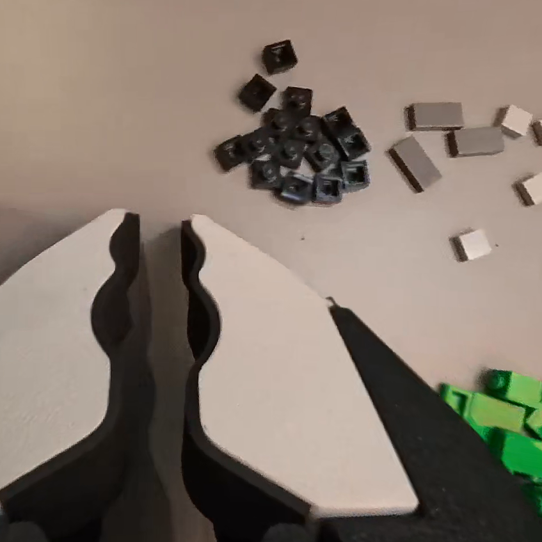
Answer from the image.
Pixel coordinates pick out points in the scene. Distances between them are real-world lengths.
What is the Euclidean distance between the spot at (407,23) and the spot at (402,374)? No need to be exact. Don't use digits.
thirteen centimetres
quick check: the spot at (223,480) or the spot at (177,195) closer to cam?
the spot at (223,480)
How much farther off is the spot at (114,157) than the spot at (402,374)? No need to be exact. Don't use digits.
six centimetres
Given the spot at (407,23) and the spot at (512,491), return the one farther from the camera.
the spot at (407,23)
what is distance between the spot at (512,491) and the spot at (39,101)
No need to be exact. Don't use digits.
fourteen centimetres
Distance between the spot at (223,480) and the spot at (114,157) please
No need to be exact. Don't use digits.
ten centimetres
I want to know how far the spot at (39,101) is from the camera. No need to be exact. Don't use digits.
fourteen centimetres
